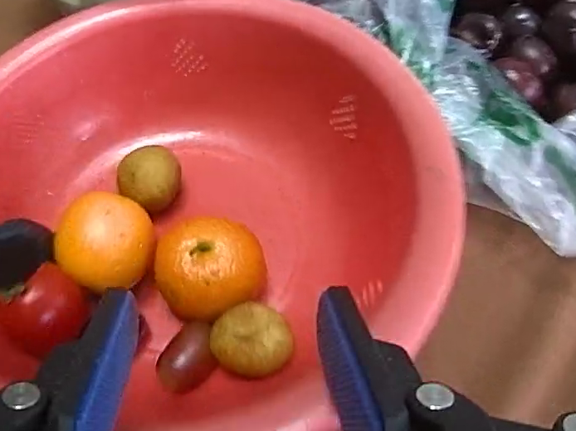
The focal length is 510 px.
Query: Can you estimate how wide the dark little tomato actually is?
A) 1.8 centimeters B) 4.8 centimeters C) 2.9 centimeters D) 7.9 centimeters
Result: A) 1.8 centimeters
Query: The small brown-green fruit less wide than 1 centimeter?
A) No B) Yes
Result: A) No
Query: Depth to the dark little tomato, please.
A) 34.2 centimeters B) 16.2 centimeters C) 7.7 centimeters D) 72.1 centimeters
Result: B) 16.2 centimeters
